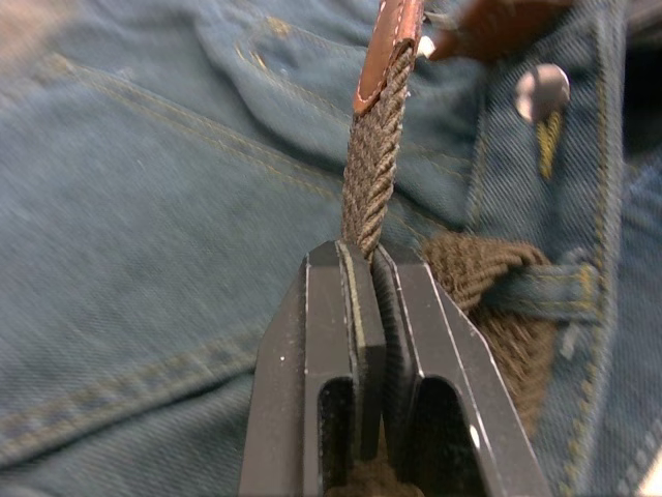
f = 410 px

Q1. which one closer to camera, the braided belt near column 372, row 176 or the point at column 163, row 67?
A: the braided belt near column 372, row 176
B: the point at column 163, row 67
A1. A

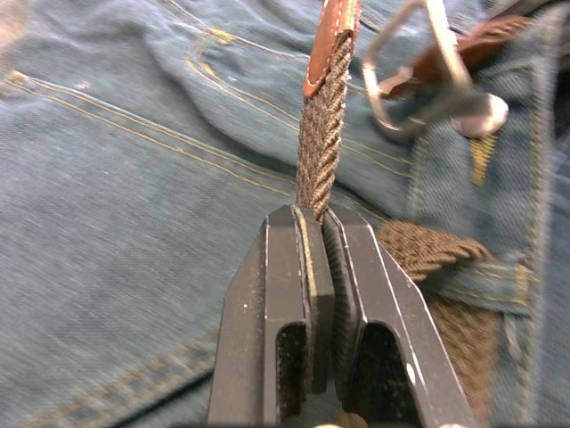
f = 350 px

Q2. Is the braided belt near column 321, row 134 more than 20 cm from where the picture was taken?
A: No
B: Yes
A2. A

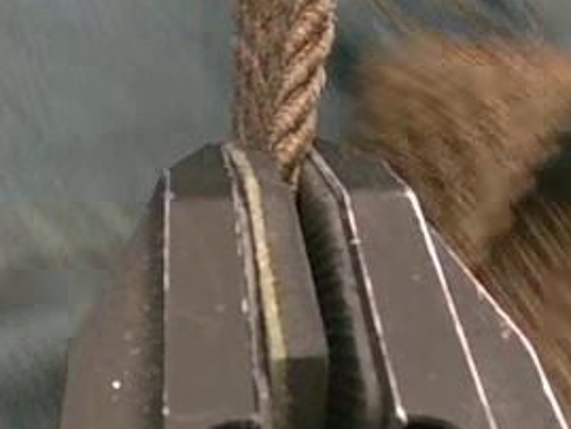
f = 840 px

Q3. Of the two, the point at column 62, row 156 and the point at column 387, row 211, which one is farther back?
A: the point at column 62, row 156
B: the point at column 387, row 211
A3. A

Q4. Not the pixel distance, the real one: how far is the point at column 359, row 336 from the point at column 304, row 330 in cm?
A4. 0.4 cm

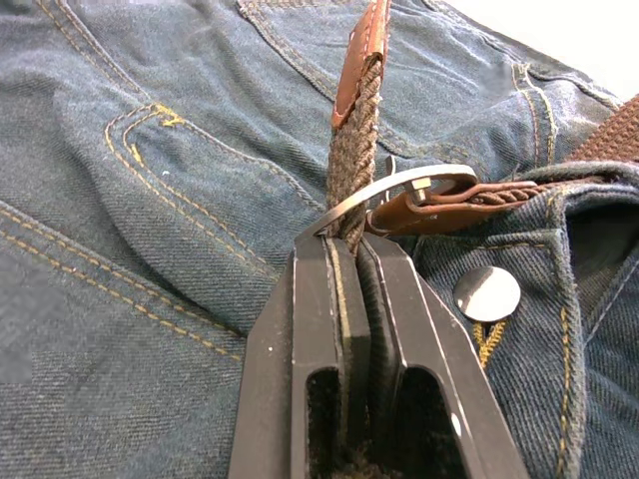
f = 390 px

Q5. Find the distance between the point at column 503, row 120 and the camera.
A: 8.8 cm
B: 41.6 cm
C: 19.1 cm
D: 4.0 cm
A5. C

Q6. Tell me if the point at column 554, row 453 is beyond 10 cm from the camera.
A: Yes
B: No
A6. B

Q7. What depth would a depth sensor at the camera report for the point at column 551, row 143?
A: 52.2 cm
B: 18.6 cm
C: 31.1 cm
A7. B

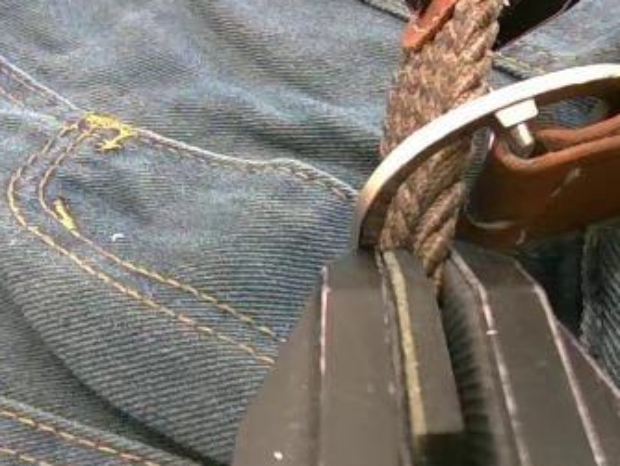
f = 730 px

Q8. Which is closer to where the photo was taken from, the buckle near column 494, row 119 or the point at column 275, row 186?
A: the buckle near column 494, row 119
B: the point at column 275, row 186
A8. A

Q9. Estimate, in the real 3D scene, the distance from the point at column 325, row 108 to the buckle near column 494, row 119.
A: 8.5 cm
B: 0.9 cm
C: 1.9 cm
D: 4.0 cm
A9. A

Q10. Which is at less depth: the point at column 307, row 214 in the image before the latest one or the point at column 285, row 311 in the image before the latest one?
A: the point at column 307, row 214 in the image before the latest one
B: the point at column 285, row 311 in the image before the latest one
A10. B

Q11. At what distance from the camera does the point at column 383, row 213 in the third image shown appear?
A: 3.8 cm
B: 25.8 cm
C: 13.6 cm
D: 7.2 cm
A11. D

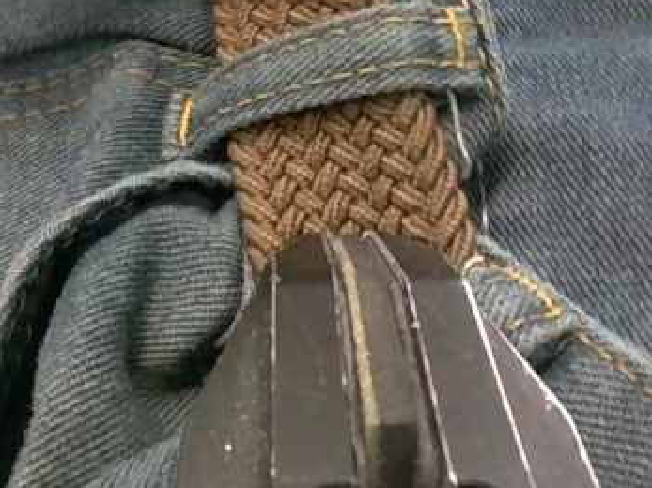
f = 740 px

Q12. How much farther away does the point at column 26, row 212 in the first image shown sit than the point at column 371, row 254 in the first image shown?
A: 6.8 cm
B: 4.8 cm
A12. A

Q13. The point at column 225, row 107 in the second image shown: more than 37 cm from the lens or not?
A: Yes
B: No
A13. B

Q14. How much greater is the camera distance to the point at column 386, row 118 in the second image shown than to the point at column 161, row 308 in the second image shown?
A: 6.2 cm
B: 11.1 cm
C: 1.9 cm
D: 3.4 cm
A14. D

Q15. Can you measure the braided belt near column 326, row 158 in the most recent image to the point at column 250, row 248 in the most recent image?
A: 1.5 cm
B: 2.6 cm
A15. A

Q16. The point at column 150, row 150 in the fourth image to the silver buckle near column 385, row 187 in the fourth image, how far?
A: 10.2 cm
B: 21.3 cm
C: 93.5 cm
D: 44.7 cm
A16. A

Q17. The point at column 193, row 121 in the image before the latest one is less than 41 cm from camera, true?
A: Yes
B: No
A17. A

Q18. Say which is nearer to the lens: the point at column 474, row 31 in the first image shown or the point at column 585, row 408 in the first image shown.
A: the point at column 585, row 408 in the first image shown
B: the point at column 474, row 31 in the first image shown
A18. A

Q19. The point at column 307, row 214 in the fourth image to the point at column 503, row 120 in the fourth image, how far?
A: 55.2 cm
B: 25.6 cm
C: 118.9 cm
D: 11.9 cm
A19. D

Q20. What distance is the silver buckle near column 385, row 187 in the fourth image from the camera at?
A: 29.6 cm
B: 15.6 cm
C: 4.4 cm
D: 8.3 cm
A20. D

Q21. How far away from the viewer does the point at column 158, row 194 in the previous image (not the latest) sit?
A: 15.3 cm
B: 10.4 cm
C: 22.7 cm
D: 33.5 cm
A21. A

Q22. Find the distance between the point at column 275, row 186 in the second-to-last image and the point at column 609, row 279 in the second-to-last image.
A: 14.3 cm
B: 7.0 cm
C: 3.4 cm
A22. B

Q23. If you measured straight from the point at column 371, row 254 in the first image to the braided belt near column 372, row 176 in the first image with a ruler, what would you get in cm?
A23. 1.7 cm

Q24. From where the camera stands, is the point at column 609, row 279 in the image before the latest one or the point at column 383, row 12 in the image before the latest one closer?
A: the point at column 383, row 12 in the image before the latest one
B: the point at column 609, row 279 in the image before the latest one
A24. B

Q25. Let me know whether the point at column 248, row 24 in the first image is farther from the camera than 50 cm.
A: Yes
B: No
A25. B

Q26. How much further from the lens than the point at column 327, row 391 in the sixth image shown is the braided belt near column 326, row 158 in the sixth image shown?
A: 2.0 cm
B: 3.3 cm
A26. B

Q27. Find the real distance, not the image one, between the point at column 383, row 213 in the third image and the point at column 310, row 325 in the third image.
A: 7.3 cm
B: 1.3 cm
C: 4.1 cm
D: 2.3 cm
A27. B

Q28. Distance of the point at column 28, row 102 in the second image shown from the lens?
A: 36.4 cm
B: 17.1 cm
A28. B

